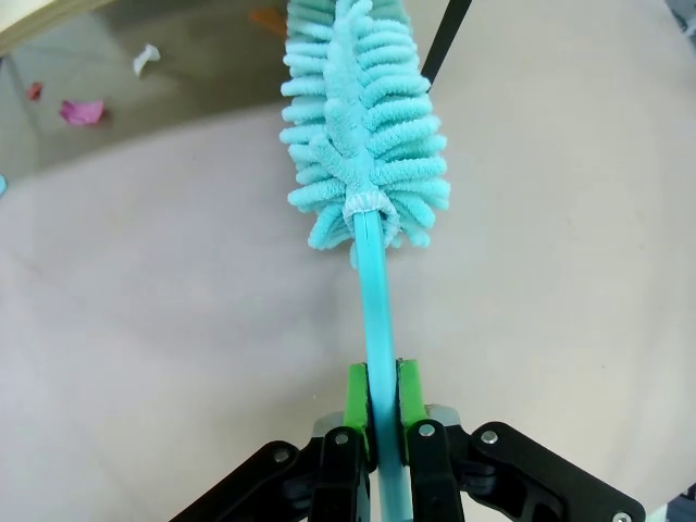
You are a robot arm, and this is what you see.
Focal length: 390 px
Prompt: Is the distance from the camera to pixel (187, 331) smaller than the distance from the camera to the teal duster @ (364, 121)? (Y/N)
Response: N

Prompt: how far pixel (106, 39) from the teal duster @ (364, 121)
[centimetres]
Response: 28.6 centimetres

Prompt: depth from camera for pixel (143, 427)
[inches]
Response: 9.1 inches

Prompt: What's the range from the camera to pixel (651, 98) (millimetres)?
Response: 291 millimetres

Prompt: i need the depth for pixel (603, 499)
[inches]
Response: 2.6 inches

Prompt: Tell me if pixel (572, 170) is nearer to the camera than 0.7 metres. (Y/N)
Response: Y

